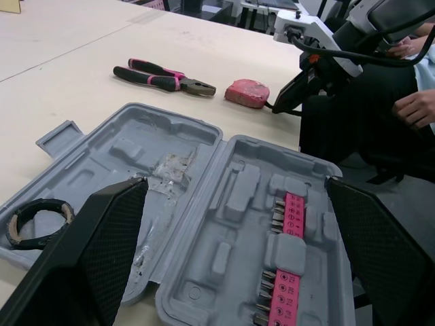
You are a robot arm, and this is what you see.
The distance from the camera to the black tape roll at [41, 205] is 208 mm.
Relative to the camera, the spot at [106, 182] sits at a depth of 236 mm.
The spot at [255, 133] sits 350 mm from the camera.
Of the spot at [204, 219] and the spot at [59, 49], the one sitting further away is the spot at [59, 49].
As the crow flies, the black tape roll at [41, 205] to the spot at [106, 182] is 50 mm.
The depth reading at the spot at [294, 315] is 162 mm.
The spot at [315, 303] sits 179 mm from the camera.
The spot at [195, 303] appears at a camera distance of 171 mm.
